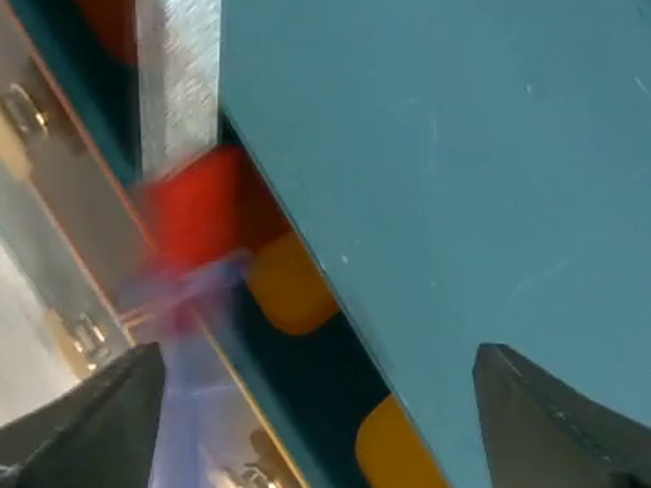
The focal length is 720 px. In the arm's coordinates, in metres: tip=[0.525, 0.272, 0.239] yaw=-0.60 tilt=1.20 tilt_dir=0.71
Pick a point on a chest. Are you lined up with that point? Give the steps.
Chest: at (500, 83)
Going straight down, the gripper lands at: (268, 374)
Offset right in the picture ~ 0.081 m
Offset up in the picture ~ 0.096 m
Picture right, in the arm's axes = (cos(yaw), sin(yaw)) = (cos(-0.60), sin(-0.60)) = (0.825, -0.565)
Picture up, in the arm's axes = (-sin(yaw), cos(yaw)) = (0.565, 0.825)
Move = offset right * picture right + offset up * picture up = 0.081 * (0.825, -0.565) + 0.096 * (0.565, 0.825) = (0.121, 0.033) m
New position = tip + move = (0.525, 0.272) + (0.121, 0.033) = (0.646, 0.305) m
Length of the move = sqrt(0.121**2 + 0.033**2) = 0.125 m
Lined up (within 0.02 m)? 0.125 >= 0.02, so no
